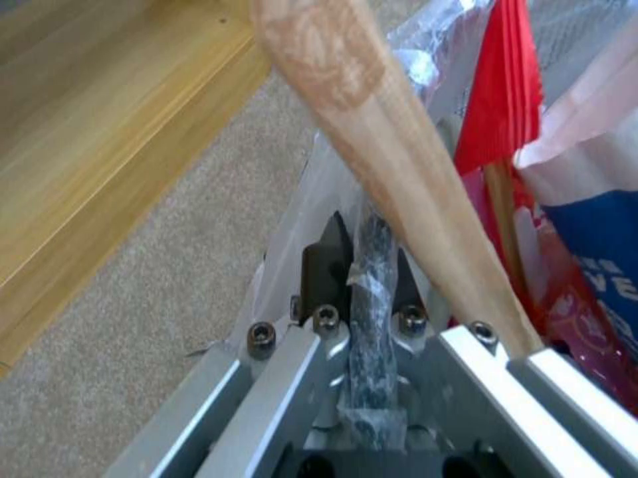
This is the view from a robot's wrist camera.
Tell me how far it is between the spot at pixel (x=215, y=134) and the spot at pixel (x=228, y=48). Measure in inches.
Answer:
about 4.6 inches
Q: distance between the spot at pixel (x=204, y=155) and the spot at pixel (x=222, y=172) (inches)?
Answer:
about 1.7 inches
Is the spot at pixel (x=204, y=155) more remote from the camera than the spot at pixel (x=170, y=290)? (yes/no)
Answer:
yes
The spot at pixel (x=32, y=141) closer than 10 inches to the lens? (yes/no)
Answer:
no
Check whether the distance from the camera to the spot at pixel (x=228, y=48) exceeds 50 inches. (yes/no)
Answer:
no
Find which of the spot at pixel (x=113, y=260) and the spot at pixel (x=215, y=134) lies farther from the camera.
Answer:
the spot at pixel (x=215, y=134)
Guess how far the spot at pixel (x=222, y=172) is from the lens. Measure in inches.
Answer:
about 23.2 inches
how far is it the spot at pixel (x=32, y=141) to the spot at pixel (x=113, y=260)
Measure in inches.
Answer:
about 6.6 inches
